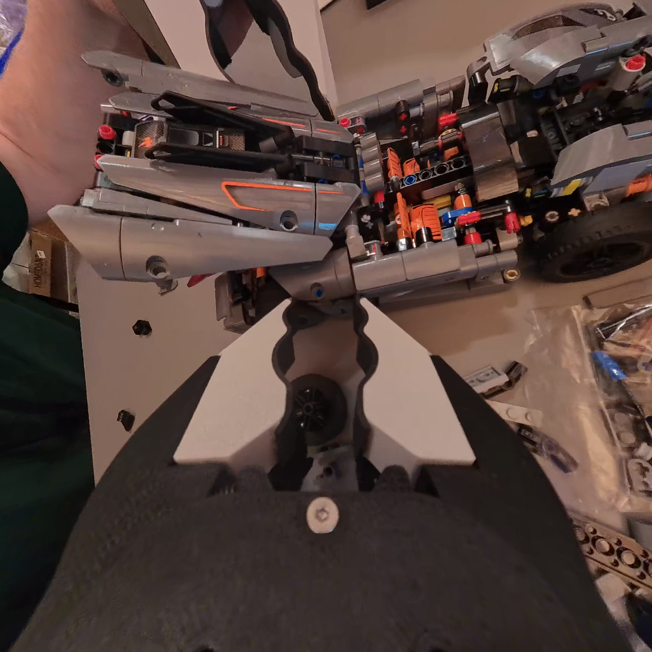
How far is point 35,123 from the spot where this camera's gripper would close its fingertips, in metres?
0.36

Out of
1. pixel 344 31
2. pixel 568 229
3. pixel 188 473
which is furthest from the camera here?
pixel 344 31

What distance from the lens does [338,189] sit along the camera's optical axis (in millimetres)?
123

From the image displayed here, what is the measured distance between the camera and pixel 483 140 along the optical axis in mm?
129

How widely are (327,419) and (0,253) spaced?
40.8 cm

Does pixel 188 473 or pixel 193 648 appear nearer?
pixel 193 648

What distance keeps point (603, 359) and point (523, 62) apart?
0.14 metres

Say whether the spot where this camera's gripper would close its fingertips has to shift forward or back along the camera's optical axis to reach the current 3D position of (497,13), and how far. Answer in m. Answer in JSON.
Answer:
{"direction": "forward", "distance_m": 0.040}

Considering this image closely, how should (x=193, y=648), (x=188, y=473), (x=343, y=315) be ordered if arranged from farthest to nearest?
(x=343, y=315) → (x=188, y=473) → (x=193, y=648)

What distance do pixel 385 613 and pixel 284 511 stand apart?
2.1 cm

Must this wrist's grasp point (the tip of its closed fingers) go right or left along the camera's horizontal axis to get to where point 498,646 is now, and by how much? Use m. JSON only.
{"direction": "right", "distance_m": 0.023}

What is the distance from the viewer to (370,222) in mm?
145

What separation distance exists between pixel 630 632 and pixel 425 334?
0.468 feet

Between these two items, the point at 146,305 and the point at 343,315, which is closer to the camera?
the point at 343,315

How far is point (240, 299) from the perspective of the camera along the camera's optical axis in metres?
0.16

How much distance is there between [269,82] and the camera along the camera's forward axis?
0.28 m

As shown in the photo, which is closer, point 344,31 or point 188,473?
point 188,473

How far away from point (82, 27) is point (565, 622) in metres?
0.43

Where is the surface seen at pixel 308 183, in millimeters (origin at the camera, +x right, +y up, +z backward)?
(-7, 62, -118)

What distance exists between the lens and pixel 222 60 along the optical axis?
7.43 inches

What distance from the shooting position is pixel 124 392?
26.4cm

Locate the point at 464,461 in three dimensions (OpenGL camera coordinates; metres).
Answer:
(0.031, -0.031, -0.062)

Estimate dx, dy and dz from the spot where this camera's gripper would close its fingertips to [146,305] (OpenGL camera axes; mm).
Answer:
(-185, 6, -128)

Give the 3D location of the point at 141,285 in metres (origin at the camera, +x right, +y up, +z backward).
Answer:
(-0.196, 0.043, -0.290)

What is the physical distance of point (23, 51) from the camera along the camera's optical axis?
0.789 ft

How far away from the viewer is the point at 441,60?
20.3 cm

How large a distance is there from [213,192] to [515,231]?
0.456 feet
